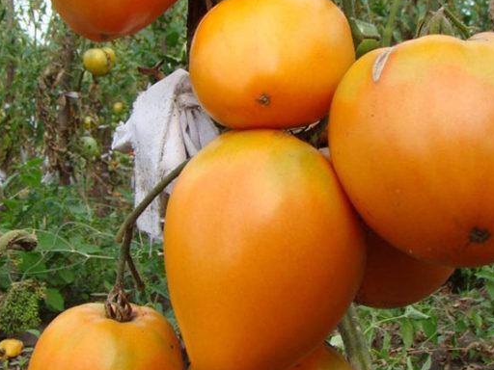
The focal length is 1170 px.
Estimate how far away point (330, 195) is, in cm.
43.8
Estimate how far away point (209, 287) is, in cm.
43.0
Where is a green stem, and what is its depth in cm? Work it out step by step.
Position in the image: (130, 227)
Opposite edges: (116, 287), (185, 160)
Size in pixels = √((185 − 116)² + (287 − 160)²) = 145 px
Real size ≈ 6.7 cm
Depth = focal length × real size / size in pixels = 1170 × 6.7 / 145 = 54.1 cm
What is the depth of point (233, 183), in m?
0.432
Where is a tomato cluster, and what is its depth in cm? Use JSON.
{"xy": [262, 182], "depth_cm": 42.9}
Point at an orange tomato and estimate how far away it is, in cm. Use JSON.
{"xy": [259, 256], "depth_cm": 42.4}
